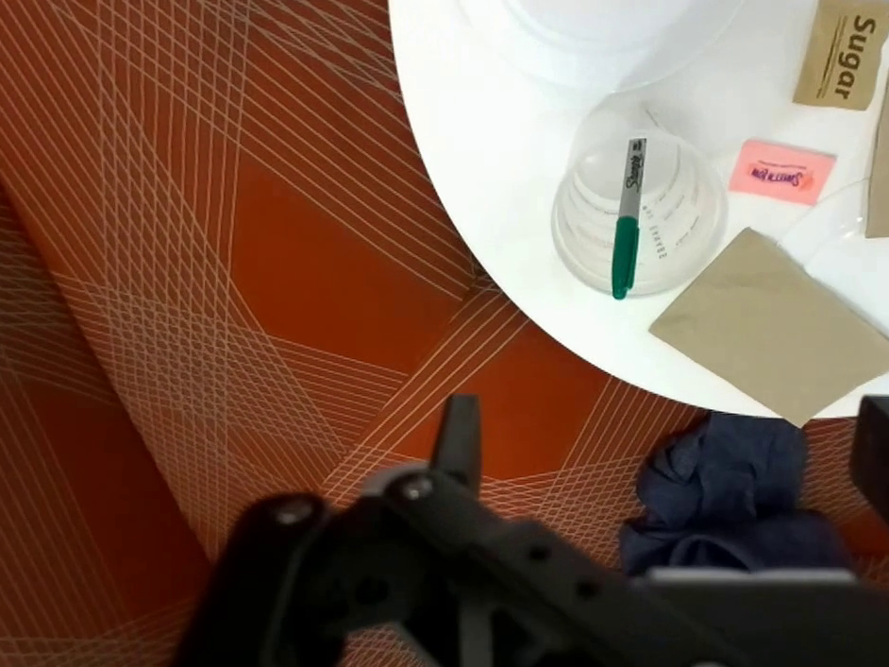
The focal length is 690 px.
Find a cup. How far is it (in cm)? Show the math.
Position in the image: (576, 242)
Edge pixels: (563, 178), (718, 232)
Size in pixels = √((718 - 563)² + (232 - 178)²) = 164 px
Physical size ≈ 9.8 cm
Depth = focal length × physical size / size in pixels = 690 × 9.8 / 164 = 41.2 cm
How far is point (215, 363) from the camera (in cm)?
87.2
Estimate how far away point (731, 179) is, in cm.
46.3
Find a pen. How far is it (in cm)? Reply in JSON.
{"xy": [628, 223], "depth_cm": 39.2}
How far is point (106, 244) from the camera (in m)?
0.789
